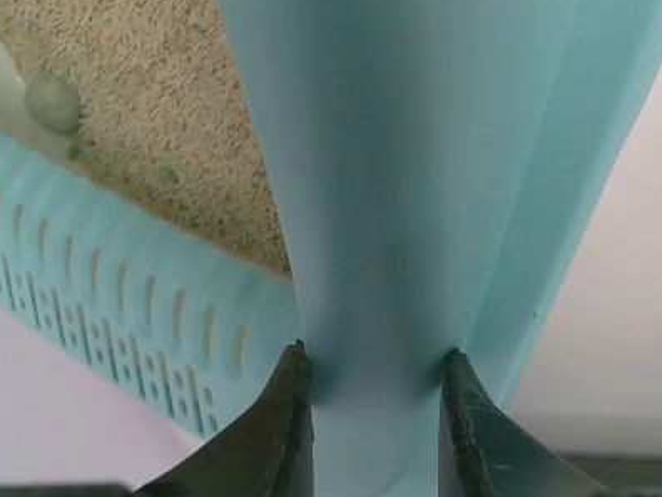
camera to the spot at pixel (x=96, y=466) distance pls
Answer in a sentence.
Relative to the camera, the spot at pixel (x=96, y=466) sits at a depth of 19.8 in.
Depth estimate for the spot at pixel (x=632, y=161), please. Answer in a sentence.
The photo places the spot at pixel (x=632, y=161) at a depth of 7.6 in.
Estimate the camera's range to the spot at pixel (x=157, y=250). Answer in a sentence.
Relative to the camera, the spot at pixel (x=157, y=250) sits at a depth of 9.7 in.
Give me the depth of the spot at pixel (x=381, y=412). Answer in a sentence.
The camera depth at the spot at pixel (x=381, y=412) is 5.6 in.
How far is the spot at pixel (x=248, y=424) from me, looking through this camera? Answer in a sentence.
The spot at pixel (x=248, y=424) is at a depth of 3.9 in.
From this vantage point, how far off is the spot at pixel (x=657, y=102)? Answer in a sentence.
The distance from the camera to the spot at pixel (x=657, y=102) comes out to 6.9 in.
